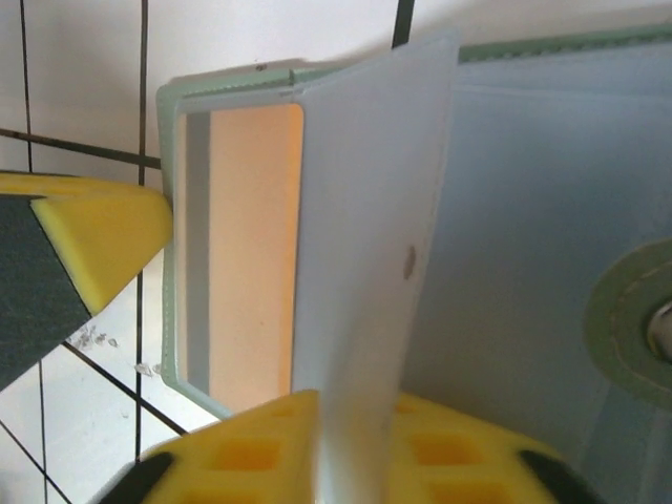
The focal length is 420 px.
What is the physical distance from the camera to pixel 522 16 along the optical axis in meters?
0.077

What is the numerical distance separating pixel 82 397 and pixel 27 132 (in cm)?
13.6

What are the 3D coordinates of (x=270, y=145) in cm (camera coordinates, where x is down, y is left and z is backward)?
(-2.9, 1.7, -10.9)

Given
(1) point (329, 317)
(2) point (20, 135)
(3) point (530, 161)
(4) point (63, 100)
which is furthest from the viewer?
(2) point (20, 135)

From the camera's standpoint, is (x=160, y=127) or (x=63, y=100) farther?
(x=63, y=100)

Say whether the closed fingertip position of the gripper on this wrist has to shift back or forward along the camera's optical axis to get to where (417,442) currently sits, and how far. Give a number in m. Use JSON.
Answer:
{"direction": "back", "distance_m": 0.025}

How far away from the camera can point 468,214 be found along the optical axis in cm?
8.3

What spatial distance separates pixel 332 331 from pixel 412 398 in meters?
0.027

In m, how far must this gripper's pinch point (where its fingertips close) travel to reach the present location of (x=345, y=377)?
0.008

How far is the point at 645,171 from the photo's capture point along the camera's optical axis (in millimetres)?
69

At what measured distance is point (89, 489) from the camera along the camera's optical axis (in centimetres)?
21.7

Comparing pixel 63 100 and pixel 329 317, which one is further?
pixel 63 100

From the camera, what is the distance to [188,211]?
13.3 cm

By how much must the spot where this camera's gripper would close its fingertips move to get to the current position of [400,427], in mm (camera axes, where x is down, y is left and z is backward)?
(-5, -9, 23)

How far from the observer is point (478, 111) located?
8.2 cm

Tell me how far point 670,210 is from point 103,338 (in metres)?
0.206

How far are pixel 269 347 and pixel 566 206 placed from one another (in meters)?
0.082

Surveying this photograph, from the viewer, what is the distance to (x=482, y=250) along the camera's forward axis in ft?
0.269

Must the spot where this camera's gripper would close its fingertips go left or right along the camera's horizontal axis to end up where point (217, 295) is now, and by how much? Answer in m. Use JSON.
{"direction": "left", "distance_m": 0.039}

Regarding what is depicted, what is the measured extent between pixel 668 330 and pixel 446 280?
1.47 inches

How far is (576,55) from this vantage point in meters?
0.073

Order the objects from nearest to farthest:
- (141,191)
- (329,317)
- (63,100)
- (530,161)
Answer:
(530,161), (329,317), (141,191), (63,100)

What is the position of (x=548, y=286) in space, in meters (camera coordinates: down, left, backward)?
(0.005, -0.039, -0.075)

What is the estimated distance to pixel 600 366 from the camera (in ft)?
0.233

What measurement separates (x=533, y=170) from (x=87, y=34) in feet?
0.576

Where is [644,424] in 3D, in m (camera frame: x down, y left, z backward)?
(0.029, -0.053, -0.070)
